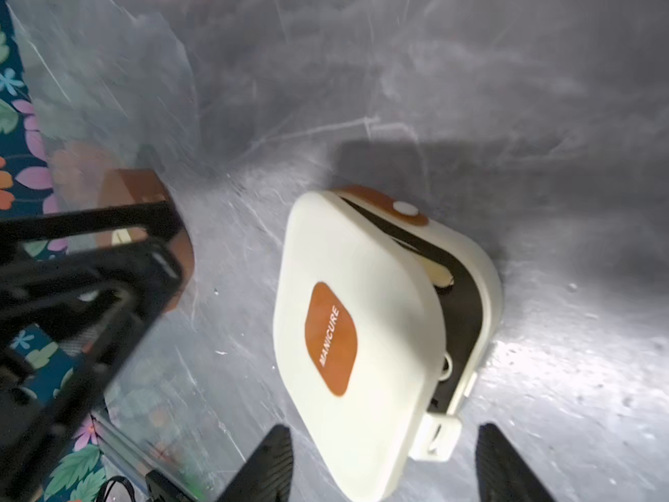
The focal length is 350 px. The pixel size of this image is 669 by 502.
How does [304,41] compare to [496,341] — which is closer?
[496,341]

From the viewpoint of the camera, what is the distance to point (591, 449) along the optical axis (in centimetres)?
12.9

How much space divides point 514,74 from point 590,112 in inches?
1.15

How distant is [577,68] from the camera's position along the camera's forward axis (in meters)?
0.110

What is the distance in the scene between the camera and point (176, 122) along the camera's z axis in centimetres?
27.6

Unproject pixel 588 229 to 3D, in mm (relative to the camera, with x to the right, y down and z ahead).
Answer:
(91, -7, 116)

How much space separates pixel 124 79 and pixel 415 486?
0.366m

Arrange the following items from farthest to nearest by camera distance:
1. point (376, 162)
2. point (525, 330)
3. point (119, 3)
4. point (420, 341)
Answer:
point (119, 3)
point (376, 162)
point (525, 330)
point (420, 341)

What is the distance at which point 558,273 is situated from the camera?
12.5 centimetres

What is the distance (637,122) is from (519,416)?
4.56 inches

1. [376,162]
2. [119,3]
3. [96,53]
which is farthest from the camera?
[96,53]

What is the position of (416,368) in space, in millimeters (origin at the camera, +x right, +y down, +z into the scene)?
(26, 34, 106)

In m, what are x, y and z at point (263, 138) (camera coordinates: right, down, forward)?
(-0.042, -0.064, 0.216)

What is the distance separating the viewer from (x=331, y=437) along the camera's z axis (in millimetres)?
146

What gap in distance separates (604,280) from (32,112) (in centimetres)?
71.9

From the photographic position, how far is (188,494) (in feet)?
1.358

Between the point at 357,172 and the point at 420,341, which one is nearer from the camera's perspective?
the point at 420,341

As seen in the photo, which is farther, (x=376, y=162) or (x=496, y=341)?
(x=376, y=162)

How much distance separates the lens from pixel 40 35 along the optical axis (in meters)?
0.422

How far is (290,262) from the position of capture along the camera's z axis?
6.43 inches

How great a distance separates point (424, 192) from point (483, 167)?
28 millimetres

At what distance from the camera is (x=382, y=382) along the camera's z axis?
0.385 feet

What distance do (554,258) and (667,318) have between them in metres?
0.038
